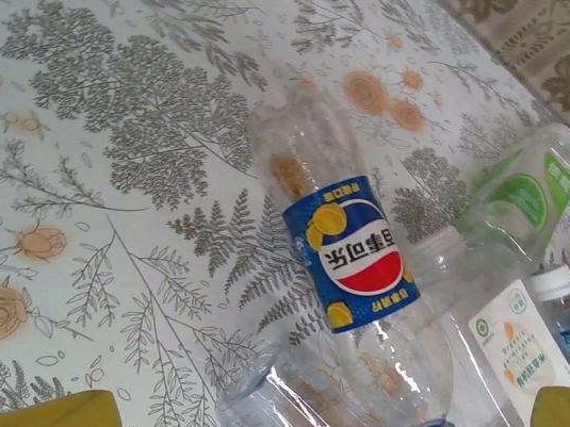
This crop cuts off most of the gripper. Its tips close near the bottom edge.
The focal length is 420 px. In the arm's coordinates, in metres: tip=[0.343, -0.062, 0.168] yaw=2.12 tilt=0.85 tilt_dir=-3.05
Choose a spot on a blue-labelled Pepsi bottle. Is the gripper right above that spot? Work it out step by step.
Blue-labelled Pepsi bottle: pixel (351, 256)
Going straight down, the gripper lands at: (197, 392)
Gap right in the picture ≈ 0.065 m
Gap up in the picture ≈ 0.070 m
Picture right, in the arm's axes = (cos(yaw), sin(yaw)) = (cos(2.12), sin(2.12)) = (-0.522, 0.853)
Picture up, in the arm's axes = (-sin(yaw), cos(yaw)) = (-0.853, -0.522)
Move = gap right · picture right + gap up · picture up = 0.065 · (-0.522, 0.853) + 0.070 · (-0.853, -0.522) = (-0.094, 0.019) m
New position = tip + move = (0.343, -0.062) + (-0.094, 0.019) = (0.249, -0.043) m
Length of the move = √((-0.094)² + 0.019²) = 0.096 m
Lined up (within 0.02 m)? 0.096 ≥ 0.02, so no
